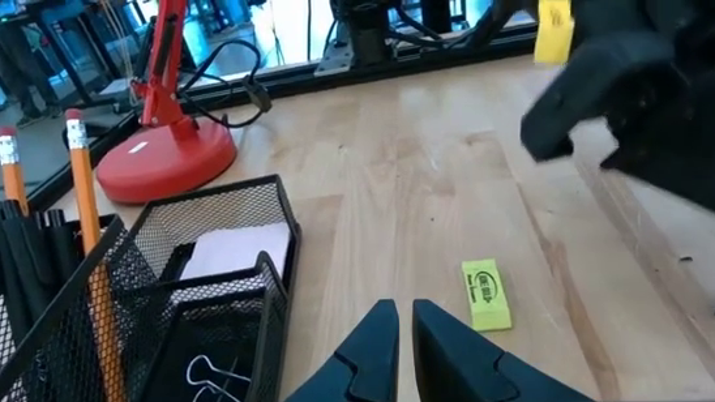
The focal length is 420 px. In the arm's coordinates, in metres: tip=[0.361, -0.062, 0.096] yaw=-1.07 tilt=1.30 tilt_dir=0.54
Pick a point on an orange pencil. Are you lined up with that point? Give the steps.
Orange pencil: at (8, 144)
Where the gripper would land if it went straight down: below the picture
Offset right in the picture ~ -0.179 m
Offset up in the picture ~ 0.115 m
Picture right, in the arm's axes = (cos(yaw), sin(yaw)) = (cos(-1.07), sin(-1.07)) = (0.480, -0.877)
Picture up, in the arm's axes = (-sin(yaw), cos(yaw)) = (0.877, 0.480)
Move = offset right * picture right + offset up * picture up = -0.179 * (0.480, -0.877) + 0.115 * (0.877, 0.480) = (0.015, 0.212) m
Goal = tip + move = (0.361, -0.062) + (0.015, 0.212) = (0.376, 0.150) m
Length of the move = sqrt(0.015**2 + 0.212**2) = 0.213 m
Lined up (within 0.02 m)? 0.213 >= 0.02, so no
